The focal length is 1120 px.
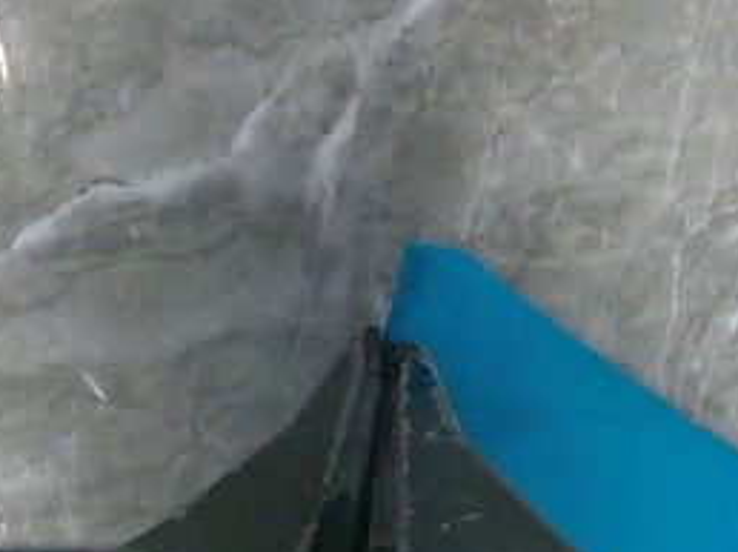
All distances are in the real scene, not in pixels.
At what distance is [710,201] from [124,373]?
12.4cm

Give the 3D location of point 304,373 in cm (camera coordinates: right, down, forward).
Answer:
(-1.2, 1.9, 21.8)

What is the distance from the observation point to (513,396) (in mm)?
228

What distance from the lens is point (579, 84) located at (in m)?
0.220

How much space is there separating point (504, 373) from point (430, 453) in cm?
12.6

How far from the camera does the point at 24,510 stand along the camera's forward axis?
0.690 ft

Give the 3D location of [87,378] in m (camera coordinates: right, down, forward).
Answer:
(-0.051, 0.019, 0.208)

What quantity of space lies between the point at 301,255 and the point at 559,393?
0.202 ft

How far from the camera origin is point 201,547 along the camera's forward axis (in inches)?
3.23

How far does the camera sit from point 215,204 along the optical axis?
8.15 inches

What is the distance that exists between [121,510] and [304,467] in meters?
0.125

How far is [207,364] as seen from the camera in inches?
8.38

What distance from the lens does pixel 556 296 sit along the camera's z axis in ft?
0.748

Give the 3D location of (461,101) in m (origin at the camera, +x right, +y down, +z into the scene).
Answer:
(0.018, -0.034, 0.214)

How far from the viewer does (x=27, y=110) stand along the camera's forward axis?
19.5cm

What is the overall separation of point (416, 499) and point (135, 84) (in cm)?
12.8

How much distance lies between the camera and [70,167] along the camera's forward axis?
0.199 m
